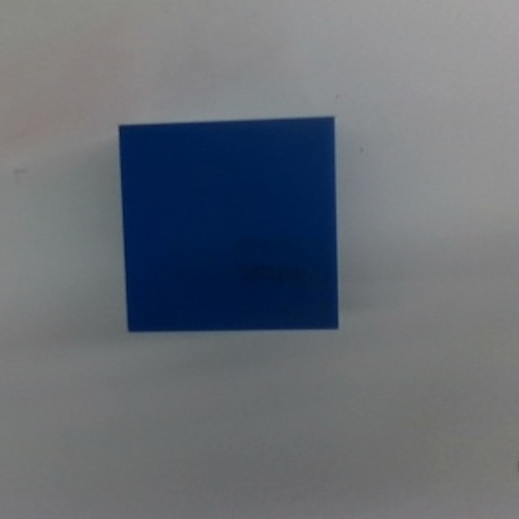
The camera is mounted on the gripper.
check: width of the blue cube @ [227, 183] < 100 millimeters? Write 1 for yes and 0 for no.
1
